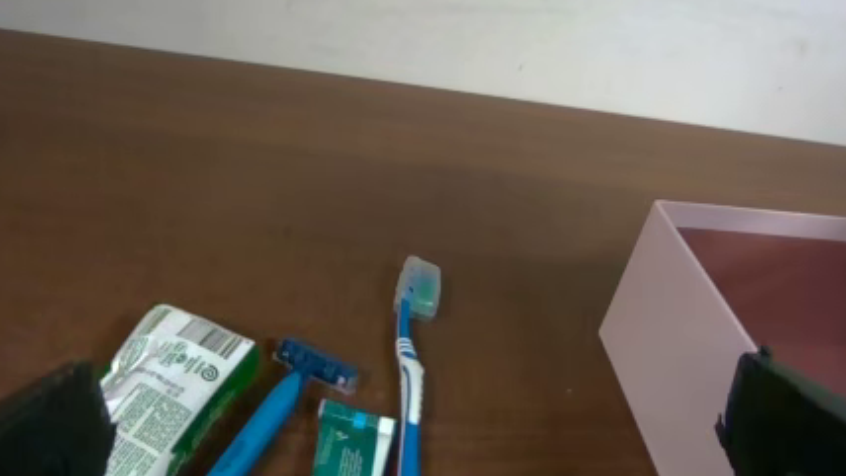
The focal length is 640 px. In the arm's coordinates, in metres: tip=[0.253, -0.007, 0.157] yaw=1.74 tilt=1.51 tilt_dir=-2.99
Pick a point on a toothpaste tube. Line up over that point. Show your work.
Toothpaste tube: at (356, 433)
Spot straight below the gripper: below the picture
Offset right in the picture ≈ -0.001 m
Offset up in the picture ≈ 0.113 m
Picture right, in the arm's axes = (cos(yaw), sin(yaw)) = (cos(1.74), sin(1.74)) = (-0.168, 0.986)
Picture up, in the arm's axes = (-sin(yaw), cos(yaw)) = (-0.986, -0.168)
Move = offset right × picture right + offset up × picture up = -0.001 × (-0.168, 0.986) + 0.113 × (-0.986, -0.168) = (-0.111, -0.020) m
Goal = tip + move = (0.253, -0.007) + (-0.111, -0.020) = (0.142, -0.027) m
Distance to move = √((-0.111)² + (-0.020)²) = 0.113 m
Lined up before moving (within 0.02 m)? 0.113 ≥ 0.02, so no
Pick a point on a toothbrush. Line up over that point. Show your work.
Toothbrush: at (418, 279)
Spot straight below the gripper: below the picture
Offset right in the picture ≈ 0.025 m
Offset up in the picture ≈ 0.215 m
Picture right, in the arm's axes = (cos(yaw), sin(yaw)) = (cos(1.74), sin(1.74)) = (-0.168, 0.986)
Picture up, in the arm's axes = (-sin(yaw), cos(yaw)) = (-0.986, -0.168)
Move = offset right × picture right + offset up × picture up = 0.025 × (-0.168, 0.986) + 0.215 × (-0.986, -0.168) = (-0.216, -0.011) m
Goal = tip + move = (0.253, -0.007) + (-0.216, -0.011) = (0.037, -0.018) m
Distance to move = √((-0.216)² + (-0.011)²) = 0.216 m
Lined up before moving (within 0.02 m)? 0.216 ≥ 0.02, so no
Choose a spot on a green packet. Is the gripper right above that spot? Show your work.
Green packet: at (186, 362)
Spot straight below the gripper: below the picture
Offset right in the picture ≈ -0.074 m
Offset up in the picture ≈ 0.121 m
Picture right, in the arm's axes = (cos(yaw), sin(yaw)) = (cos(1.74), sin(1.74)) = (-0.168, 0.986)
Picture up, in the arm's axes = (-sin(yaw), cos(yaw)) = (-0.986, -0.168)
Move = offset right × picture right + offset up × picture up = -0.074 × (-0.168, 0.986) + 0.121 × (-0.986, -0.168) = (-0.107, -0.093) m
Goal = tip + move = (0.253, -0.007) + (-0.107, -0.093) = (0.146, -0.100) m
Distance to move = √((-0.107)² + (-0.093)²) = 0.142 m
Lined up (within 0.02 m)? 0.142 ≥ 0.02, so no
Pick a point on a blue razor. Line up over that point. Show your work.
Blue razor: at (313, 364)
Spot straight below the gripper: below the picture
Offset right in the picture ≈ -0.024 m
Offset up in the picture ≈ 0.148 m
Picture right, in the arm's axes = (cos(yaw), sin(yaw)) = (cos(1.74), sin(1.74)) = (-0.168, 0.986)
Picture up, in the arm's axes = (-sin(yaw), cos(yaw)) = (-0.986, -0.168)
Move = offset right × picture right + offset up × picture up = -0.024 × (-0.168, 0.986) + 0.148 × (-0.986, -0.168) = (-0.142, -0.049) m
Goal = tip + move = (0.253, -0.007) + (-0.142, -0.049) = (0.111, -0.056) m
Distance to move = √((-0.142)² + (-0.049)²) = 0.150 m
Lined up before moving (within 0.02 m)? 0.150 ≥ 0.02, so no
